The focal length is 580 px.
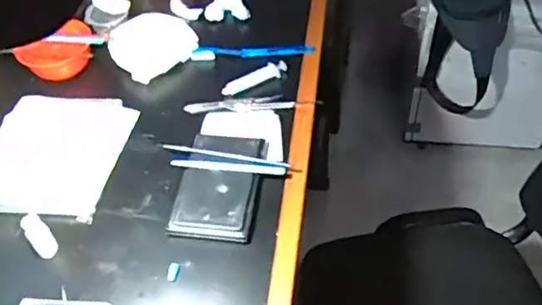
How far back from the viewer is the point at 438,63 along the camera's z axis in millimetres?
1534

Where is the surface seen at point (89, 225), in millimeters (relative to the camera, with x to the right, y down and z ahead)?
(-221, 89, 711)

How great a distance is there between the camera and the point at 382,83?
1616 mm

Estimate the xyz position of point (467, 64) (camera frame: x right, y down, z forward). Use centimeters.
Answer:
(48.5, -21.7, 144.0)

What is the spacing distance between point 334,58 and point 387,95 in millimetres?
523

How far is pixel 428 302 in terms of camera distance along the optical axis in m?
1.012

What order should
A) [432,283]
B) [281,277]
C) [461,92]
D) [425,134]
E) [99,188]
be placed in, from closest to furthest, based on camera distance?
[281,277] → [99,188] → [432,283] → [461,92] → [425,134]

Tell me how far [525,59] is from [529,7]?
0.130 metres

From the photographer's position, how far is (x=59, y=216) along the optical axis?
706 millimetres

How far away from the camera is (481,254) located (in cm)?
104.6

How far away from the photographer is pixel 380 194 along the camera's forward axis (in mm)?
1925

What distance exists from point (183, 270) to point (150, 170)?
15.1 cm

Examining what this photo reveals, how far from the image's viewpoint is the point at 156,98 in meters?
0.859

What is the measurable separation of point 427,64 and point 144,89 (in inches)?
35.82

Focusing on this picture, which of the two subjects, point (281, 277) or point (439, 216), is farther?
point (439, 216)

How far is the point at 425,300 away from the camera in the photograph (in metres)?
1.015

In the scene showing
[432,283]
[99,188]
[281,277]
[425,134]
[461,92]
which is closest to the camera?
[281,277]

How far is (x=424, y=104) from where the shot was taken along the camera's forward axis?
1657 mm

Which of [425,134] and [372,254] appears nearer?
[372,254]

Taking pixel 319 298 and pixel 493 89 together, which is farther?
pixel 493 89

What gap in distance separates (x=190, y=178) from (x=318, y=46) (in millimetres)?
326

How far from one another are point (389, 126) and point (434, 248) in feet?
2.450

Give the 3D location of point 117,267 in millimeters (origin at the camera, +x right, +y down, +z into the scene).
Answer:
(-175, 131, 663)
